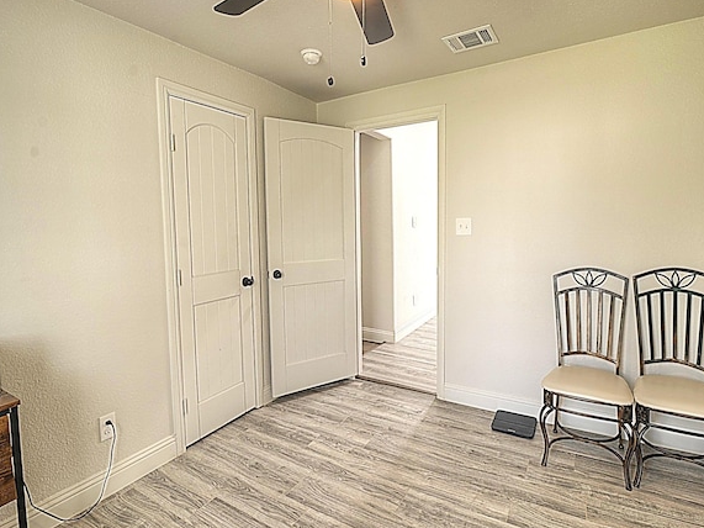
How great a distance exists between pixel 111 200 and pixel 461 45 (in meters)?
2.16

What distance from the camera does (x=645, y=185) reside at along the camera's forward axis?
2.26 metres

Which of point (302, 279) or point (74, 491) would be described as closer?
point (74, 491)

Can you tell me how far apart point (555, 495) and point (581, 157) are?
6.29 feet

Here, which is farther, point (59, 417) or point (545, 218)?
point (545, 218)

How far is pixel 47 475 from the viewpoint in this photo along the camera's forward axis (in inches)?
74.9

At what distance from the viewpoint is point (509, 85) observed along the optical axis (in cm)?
263

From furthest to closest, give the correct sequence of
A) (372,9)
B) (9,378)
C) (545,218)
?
(545,218), (9,378), (372,9)

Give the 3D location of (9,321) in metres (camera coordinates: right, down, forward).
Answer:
(-1.45, 0.24, 1.76)

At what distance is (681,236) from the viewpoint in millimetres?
2184

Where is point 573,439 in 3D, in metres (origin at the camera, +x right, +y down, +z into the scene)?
(1.34, 1.06, 2.37)

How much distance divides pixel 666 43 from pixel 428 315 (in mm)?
4046

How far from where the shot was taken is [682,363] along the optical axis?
2.15 m

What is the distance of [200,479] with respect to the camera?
7.25 feet

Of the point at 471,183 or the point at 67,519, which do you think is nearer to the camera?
the point at 67,519

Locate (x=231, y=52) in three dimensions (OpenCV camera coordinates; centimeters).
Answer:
(-74, -131, 250)

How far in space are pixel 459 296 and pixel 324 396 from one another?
52.1 inches

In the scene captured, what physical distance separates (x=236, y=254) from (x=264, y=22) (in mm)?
1419

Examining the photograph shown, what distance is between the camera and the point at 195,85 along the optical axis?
2.48 meters

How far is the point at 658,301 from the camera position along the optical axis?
2.26 m

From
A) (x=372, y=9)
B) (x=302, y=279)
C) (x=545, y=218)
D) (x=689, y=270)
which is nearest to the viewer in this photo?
(x=372, y=9)

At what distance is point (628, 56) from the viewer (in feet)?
7.38

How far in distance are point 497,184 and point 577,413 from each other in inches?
59.4
